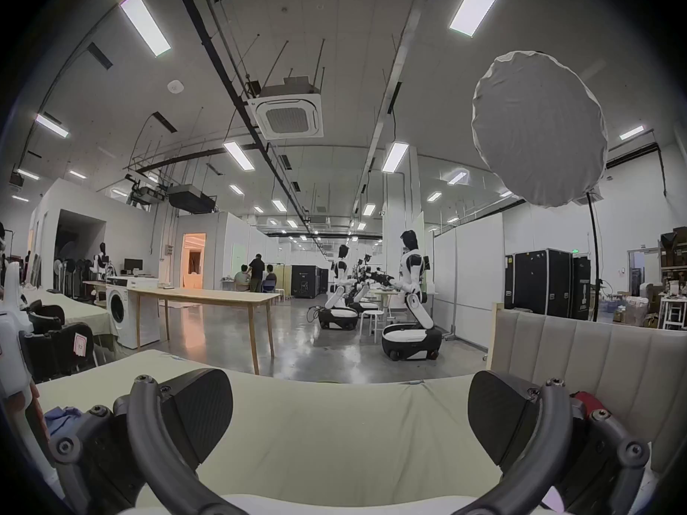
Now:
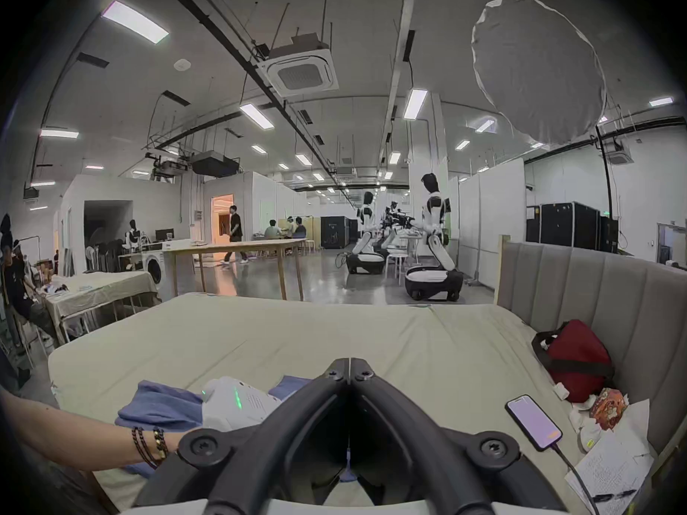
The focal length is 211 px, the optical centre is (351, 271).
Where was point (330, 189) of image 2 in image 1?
[303, 236]
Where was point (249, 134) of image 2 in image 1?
[229, 173]
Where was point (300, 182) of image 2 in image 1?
[273, 227]
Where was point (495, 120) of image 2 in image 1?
[467, 172]
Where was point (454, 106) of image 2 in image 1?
[431, 159]
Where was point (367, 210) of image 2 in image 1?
[341, 264]
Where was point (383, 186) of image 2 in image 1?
[354, 237]
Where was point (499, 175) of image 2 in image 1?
[477, 231]
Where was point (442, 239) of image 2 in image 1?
[420, 297]
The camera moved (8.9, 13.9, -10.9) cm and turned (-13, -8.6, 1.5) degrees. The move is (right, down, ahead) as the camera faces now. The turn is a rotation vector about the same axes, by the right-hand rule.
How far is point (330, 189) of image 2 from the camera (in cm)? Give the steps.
Match in image 1: (303, 236)
Lens distortion: small
Corrected for the turn = (303, 236) rotated by (13, 8.6, -1.5) degrees = (332, 186)
Shift in y = 186 - 189 = -3 px, too small to triangulate
Depth by eye: about 802.9 cm
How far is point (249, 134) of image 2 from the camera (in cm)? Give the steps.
Match in image 1: (229, 173)
Lens distortion: too large to triangulate
Depth by eye: about 674.6 cm
